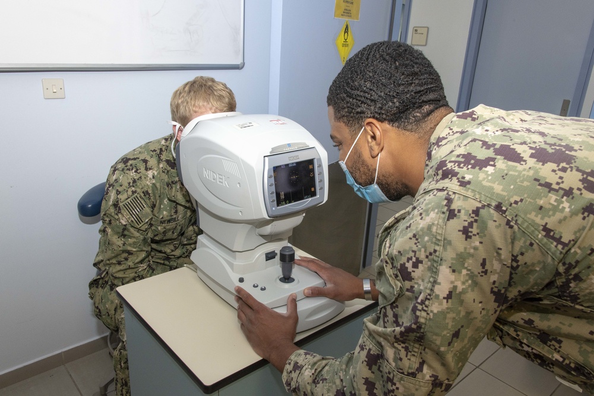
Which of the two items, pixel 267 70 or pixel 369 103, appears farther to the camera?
pixel 267 70

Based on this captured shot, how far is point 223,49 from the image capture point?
2059mm

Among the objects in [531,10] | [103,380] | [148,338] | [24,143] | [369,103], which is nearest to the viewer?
[369,103]

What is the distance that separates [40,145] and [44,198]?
224 mm

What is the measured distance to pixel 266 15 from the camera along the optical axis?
214 cm

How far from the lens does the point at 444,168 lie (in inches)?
28.3

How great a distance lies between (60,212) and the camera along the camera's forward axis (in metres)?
1.85

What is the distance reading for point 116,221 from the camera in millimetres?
1485

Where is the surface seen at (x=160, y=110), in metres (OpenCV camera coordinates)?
(-0.62, -0.40, 1.98)

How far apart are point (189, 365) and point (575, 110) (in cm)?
351

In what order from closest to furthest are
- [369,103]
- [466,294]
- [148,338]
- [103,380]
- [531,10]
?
[466,294] < [369,103] < [148,338] < [103,380] < [531,10]

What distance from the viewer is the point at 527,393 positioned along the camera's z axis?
6.72ft

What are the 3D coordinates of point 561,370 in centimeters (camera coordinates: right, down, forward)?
(49, 32, 80)

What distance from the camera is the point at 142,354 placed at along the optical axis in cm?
130

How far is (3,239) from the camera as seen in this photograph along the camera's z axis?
1.72 m

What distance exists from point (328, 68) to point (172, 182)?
1.23 meters

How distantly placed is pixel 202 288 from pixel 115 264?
14.6 inches

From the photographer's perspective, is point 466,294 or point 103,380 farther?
point 103,380

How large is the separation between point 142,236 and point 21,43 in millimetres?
807

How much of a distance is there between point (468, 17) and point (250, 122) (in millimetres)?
3411

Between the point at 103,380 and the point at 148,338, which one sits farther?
the point at 103,380

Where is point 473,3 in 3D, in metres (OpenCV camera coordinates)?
(1.52, -1.67, 3.71)

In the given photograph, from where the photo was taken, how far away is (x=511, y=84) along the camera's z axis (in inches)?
146
